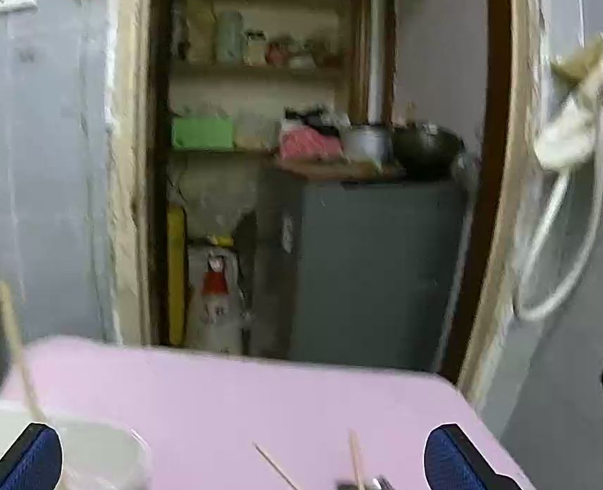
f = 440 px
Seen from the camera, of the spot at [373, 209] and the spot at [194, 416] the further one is the spot at [373, 209].
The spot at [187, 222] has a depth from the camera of one hundred eighty-seven centimetres.
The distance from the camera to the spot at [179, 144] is one hundred sixty-nine centimetres.
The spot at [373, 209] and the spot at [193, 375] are seventy-eight centimetres apart.
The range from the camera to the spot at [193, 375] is forty-two centimetres.
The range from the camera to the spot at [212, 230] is one hundred ninety centimetres.
